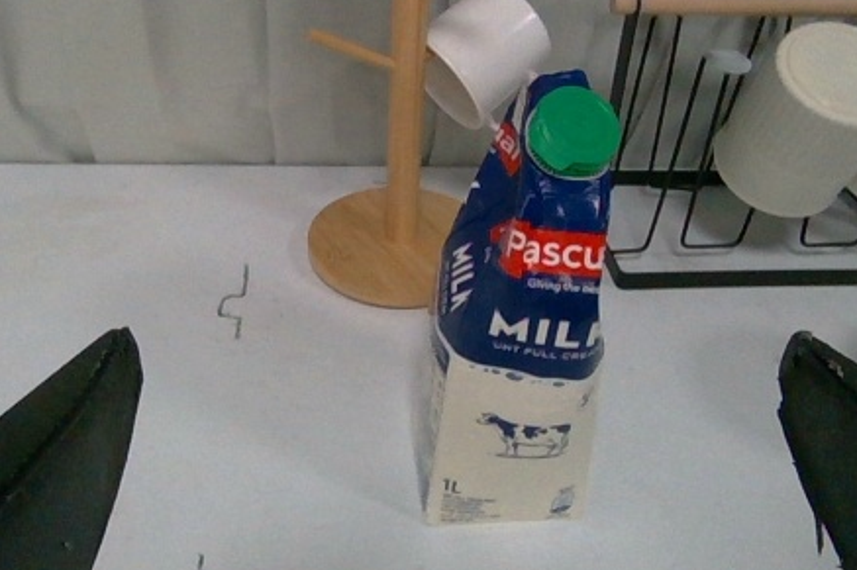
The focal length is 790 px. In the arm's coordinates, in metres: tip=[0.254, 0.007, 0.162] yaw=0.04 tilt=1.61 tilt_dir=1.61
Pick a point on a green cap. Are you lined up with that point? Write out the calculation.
Green cap: at (573, 130)
Spot straight below the gripper: below the image
Error right in the image ≈ 0.060 m
Error up in the image ≈ 0.161 m
Image right, in the arm's axes = (cos(yaw), sin(yaw)) = (cos(0.04), sin(0.04)) = (0.999, 0.040)
Image up, in the arm's axes = (-sin(yaw), cos(yaw)) = (-0.040, 0.999)
Move = error right × image right + error up × image up = 0.060 × (0.999, 0.040) + 0.161 × (-0.040, 0.999) = (0.053, 0.163) m
New position = tip + move = (0.254, 0.007) + (0.053, 0.163) = (0.307, 0.170) m
Distance to move = √(0.053² + 0.163²) = 0.171 m
Lined up (within 0.02 m)? 0.171 ≥ 0.02, so no
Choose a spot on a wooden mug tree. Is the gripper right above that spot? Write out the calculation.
Wooden mug tree: at (377, 239)
Spot straight below the gripper: below the image
Error right in the image ≈ 0.002 m
Error up in the image ≈ 0.365 m
Image right, in the arm's axes = (cos(yaw), sin(yaw)) = (cos(0.04), sin(0.04)) = (0.999, 0.040)
Image up, in the arm's axes = (-sin(yaw), cos(yaw)) = (-0.040, 0.999)
Move = error right × image right + error up × image up = 0.002 × (0.999, 0.040) + 0.365 × (-0.040, 0.999) = (-0.013, 0.365) m
New position = tip + move = (0.254, 0.007) + (-0.013, 0.365) = (0.241, 0.372) m
Distance to move = √((-0.013)² + 0.365²) = 0.365 m
Lined up (within 0.02 m)? 0.365 ≥ 0.02, so no
